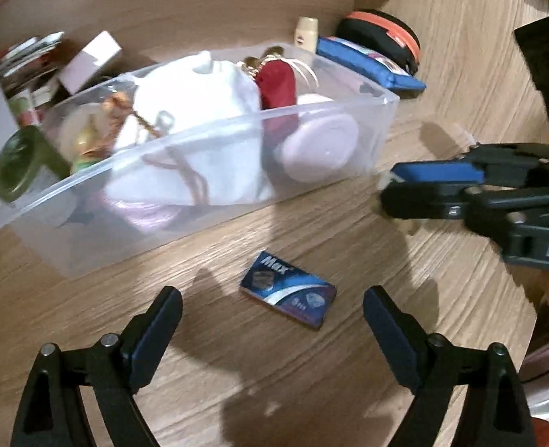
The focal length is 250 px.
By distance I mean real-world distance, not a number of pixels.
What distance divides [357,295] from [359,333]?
23 mm

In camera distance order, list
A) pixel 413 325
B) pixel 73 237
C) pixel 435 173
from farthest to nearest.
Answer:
pixel 435 173
pixel 73 237
pixel 413 325

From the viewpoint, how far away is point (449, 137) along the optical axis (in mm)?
274

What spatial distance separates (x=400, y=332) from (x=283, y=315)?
6.8cm

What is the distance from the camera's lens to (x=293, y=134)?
12.9cm

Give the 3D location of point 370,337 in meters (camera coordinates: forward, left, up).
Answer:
(0.119, -0.053, -0.063)

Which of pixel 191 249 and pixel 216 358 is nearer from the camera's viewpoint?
pixel 216 358

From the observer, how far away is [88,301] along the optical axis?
0.392ft

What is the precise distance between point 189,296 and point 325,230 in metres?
0.096

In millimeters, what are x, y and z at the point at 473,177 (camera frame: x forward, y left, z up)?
(107, -115, 26)

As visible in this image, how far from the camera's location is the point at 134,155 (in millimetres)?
89

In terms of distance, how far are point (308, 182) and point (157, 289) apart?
0.403ft

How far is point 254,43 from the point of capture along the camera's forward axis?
0.321 meters

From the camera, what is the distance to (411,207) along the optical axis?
11.2cm

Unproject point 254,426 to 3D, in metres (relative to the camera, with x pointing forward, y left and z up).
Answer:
(0.089, 0.009, -0.097)

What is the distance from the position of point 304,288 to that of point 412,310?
0.232 feet

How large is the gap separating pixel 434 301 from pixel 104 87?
31.6cm

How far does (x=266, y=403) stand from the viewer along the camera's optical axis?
0.097 metres

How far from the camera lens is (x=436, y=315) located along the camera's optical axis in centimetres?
12.5

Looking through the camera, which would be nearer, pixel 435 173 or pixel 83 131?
pixel 83 131

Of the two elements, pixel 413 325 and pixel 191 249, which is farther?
pixel 191 249

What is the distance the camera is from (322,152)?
15.4cm

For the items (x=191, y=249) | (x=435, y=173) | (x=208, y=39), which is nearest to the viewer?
(x=435, y=173)
